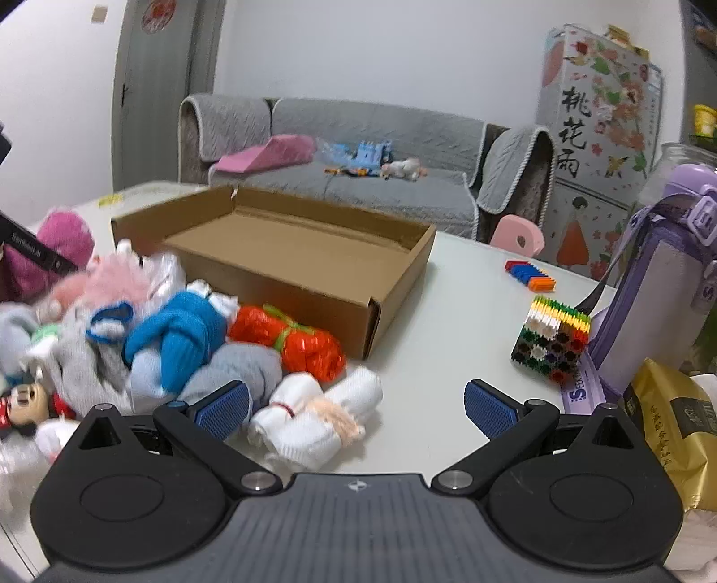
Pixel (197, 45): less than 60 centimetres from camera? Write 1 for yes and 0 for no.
0
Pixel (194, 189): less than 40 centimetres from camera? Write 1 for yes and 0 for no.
0
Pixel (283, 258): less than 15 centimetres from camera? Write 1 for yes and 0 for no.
0
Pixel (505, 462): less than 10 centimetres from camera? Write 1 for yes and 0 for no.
1
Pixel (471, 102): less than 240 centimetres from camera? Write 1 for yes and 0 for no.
1
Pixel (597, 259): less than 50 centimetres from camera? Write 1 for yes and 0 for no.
0
